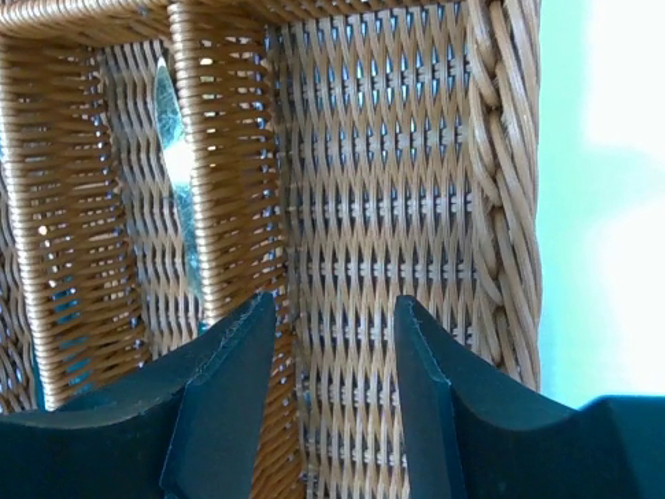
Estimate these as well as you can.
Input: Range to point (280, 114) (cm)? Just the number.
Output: 21.1
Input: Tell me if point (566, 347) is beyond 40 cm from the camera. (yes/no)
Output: no
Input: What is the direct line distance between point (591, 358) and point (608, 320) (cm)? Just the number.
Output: 1.6
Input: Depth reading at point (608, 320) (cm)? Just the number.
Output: 19.2
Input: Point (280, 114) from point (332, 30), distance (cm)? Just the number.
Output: 3.7
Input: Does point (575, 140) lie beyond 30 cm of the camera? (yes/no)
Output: no
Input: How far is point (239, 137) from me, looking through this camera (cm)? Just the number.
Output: 19.1
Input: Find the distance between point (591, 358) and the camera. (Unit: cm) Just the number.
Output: 19.8
